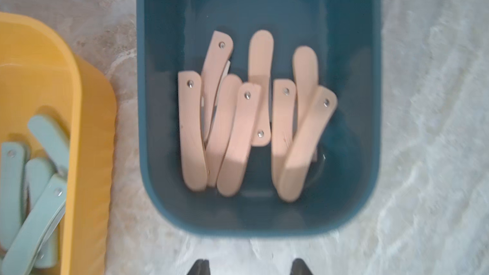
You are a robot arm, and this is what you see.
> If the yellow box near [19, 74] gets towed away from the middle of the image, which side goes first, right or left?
Left
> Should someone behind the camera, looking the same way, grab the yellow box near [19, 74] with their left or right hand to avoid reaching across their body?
Left
